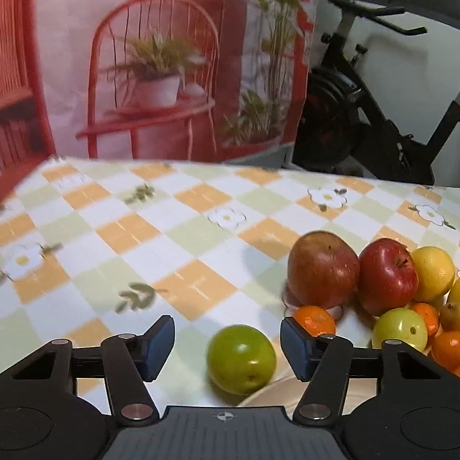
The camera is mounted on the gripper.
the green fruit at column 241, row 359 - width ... 4cm
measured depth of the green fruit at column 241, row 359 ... 17cm
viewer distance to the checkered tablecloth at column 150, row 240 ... 31cm
